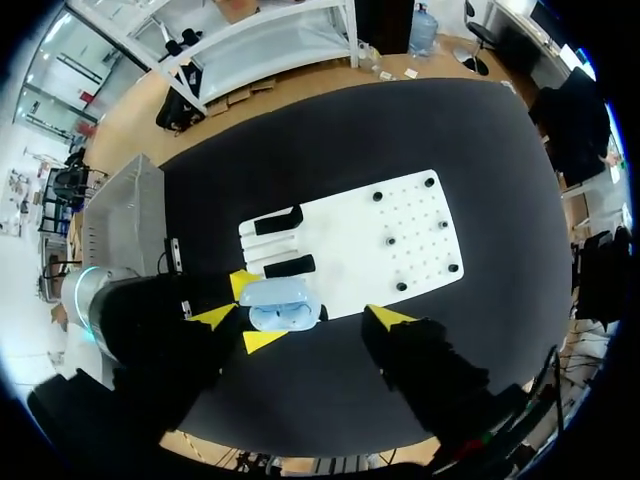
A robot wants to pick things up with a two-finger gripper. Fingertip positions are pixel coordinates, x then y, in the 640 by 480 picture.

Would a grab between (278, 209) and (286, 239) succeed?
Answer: Yes

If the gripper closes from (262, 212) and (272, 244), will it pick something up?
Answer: Yes

